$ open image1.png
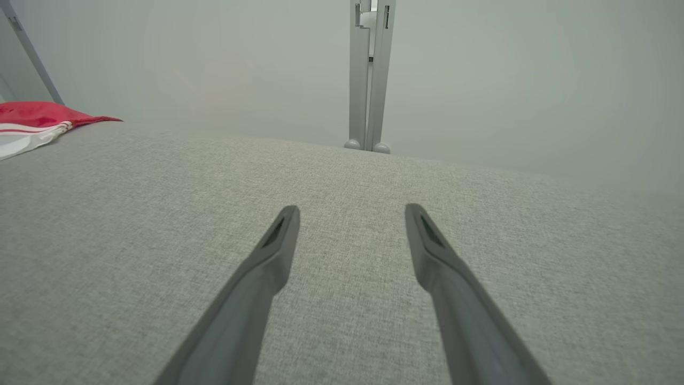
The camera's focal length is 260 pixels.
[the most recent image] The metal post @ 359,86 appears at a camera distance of twenty-two inches.
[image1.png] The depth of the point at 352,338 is five inches.
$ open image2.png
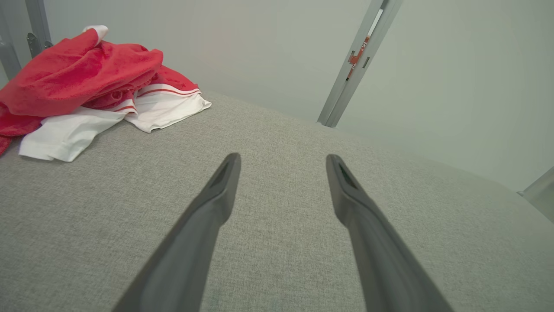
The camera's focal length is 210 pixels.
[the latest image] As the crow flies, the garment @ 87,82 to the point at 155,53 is five inches.
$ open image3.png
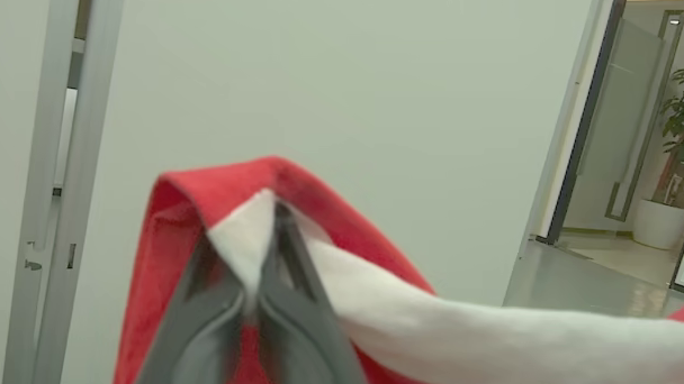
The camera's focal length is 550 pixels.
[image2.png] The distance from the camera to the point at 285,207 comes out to nine inches.
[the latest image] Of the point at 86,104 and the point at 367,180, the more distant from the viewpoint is the point at 367,180.
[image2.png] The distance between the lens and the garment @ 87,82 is nine inches.
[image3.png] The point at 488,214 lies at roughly forty-seven inches from the camera.
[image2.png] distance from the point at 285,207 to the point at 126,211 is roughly six inches
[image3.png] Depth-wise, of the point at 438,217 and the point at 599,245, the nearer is the point at 438,217.
